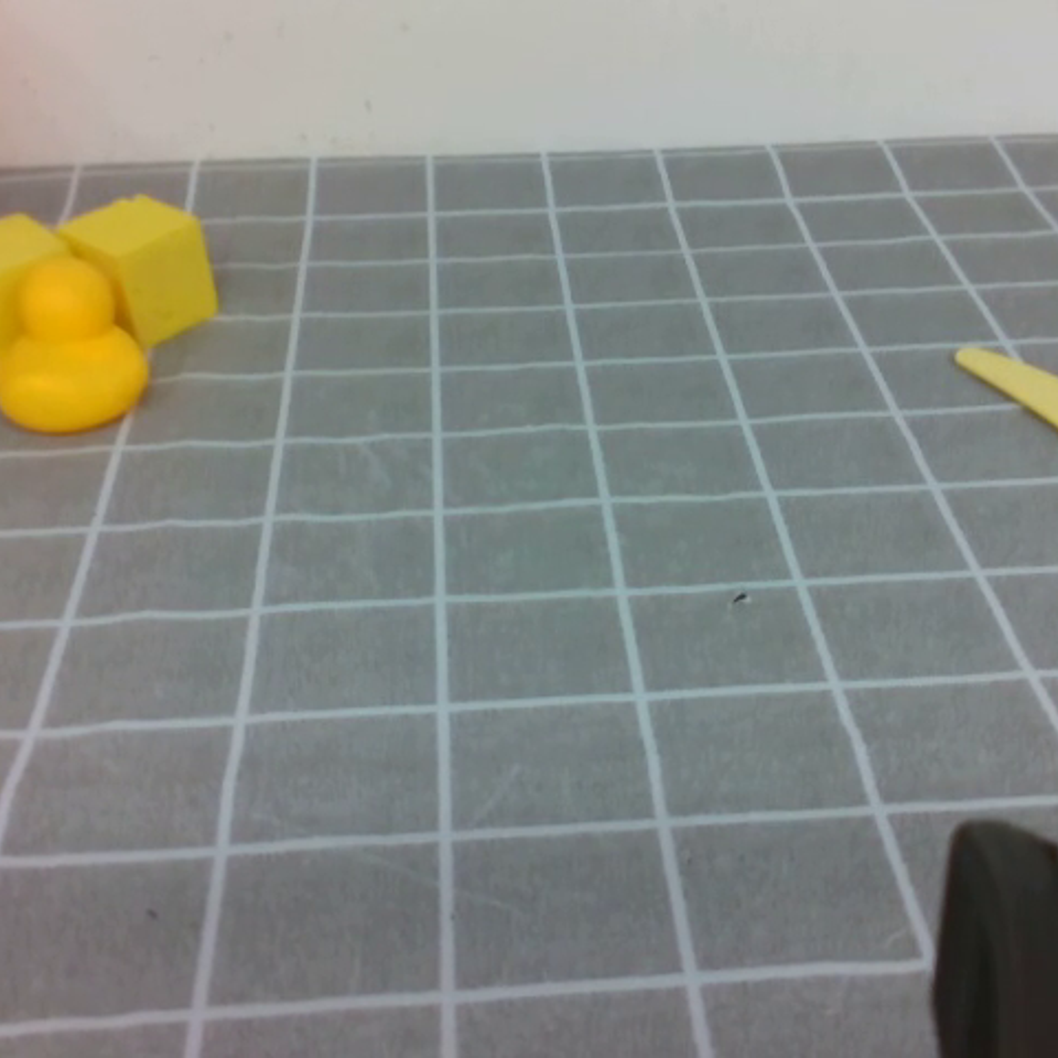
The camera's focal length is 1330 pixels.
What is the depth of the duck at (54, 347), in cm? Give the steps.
True size ≈ 5.0 cm
Edges: (22, 281), (92, 426)
Size in the image = sqrt((92 - 22)^2 + (426 - 281)^2) = 161 px
Depth = focal length * true size / size in the image = 1330 * 5.0 / 161 = 41.3 cm
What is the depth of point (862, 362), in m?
0.479
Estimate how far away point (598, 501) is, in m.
0.411
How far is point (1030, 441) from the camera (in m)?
0.443
